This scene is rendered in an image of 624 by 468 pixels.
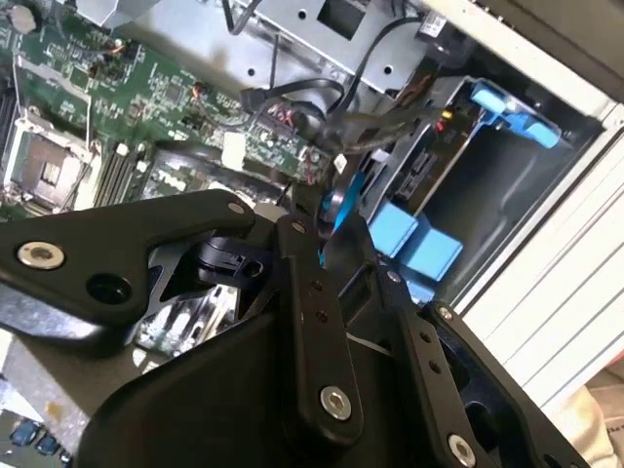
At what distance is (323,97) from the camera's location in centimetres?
32.2

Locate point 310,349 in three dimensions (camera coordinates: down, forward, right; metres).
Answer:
(0.022, 0.071, 0.000)

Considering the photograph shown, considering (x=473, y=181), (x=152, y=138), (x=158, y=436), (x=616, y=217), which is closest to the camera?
(x=158, y=436)

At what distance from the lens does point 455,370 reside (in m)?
0.104

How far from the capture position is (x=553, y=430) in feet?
0.280

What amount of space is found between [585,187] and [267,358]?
190 mm

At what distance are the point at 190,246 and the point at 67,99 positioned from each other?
1.031 feet

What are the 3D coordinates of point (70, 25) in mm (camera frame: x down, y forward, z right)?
(-166, 306, -192)

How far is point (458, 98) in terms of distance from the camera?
0.630ft

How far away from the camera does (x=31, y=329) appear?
6.2 centimetres

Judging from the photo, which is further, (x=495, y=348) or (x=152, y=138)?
(x=495, y=348)

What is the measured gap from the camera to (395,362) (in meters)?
0.087

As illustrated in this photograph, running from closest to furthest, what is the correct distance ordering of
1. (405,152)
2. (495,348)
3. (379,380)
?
(379,380) < (405,152) < (495,348)

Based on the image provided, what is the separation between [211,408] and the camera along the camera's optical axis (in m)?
0.061

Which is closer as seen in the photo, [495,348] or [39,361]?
[39,361]

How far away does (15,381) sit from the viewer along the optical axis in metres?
0.065

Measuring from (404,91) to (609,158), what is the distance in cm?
11.6

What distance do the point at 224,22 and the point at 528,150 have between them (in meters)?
0.248

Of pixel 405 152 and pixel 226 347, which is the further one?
pixel 405 152

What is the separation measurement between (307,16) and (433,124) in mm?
104

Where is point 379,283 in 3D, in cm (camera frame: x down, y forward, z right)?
(1.5, 11.3, 2.0)

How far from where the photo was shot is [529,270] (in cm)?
39.1

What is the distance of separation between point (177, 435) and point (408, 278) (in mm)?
184
